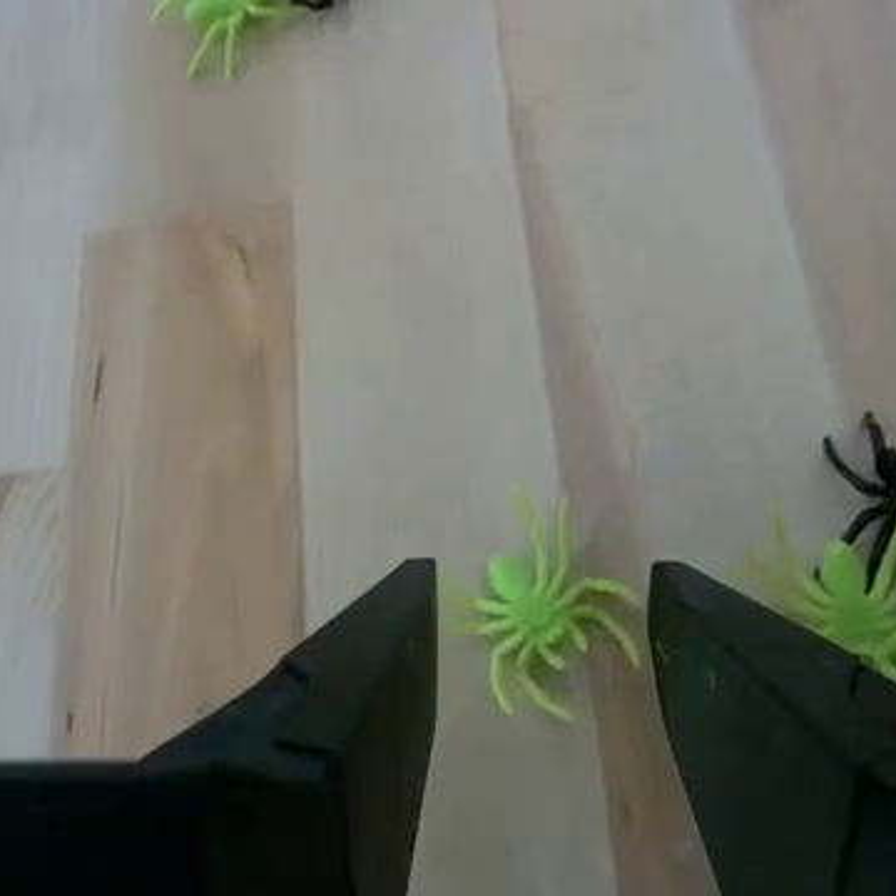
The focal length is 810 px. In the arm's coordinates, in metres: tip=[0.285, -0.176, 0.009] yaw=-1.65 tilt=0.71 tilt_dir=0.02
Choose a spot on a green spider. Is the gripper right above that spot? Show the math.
Green spider: at (533, 608)
Spot straight below the gripper: (547, 614)
Gap right in the image ≈ -0.002 m
Gap up in the image ≈ 0.002 m
Image right, in the arm's axes = (cos(yaw), sin(yaw)) = (cos(-1.65), sin(-1.65)) = (-0.079, -0.997)
Image up, in the arm's axes = (-sin(yaw), cos(yaw)) = (0.997, -0.079)
Move = gap right × image right + gap up × image up = -0.002 × (-0.079, -0.997) + 0.002 × (0.997, -0.079) = (0.002, 0.002) m
Target = tip + move = (0.285, -0.176) + (0.002, 0.002) = (0.287, -0.174) m
Length of the move = √(0.002² + 0.002²) = 0.003 m
Lined up (within 0.02 m)? 0.003 < 0.02, so yes
